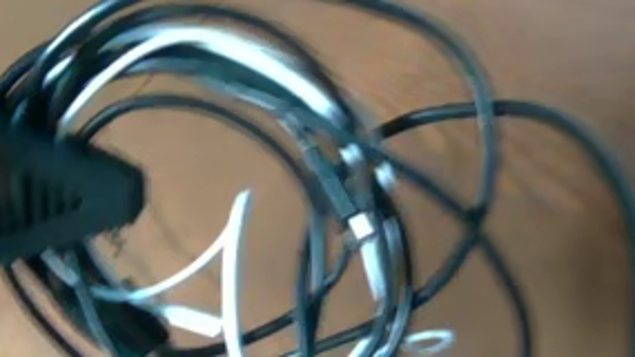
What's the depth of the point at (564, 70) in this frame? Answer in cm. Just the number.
49.8
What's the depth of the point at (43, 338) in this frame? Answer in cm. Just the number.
71.1
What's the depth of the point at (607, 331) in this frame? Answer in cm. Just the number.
36.4
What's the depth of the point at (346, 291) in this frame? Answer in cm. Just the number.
49.4
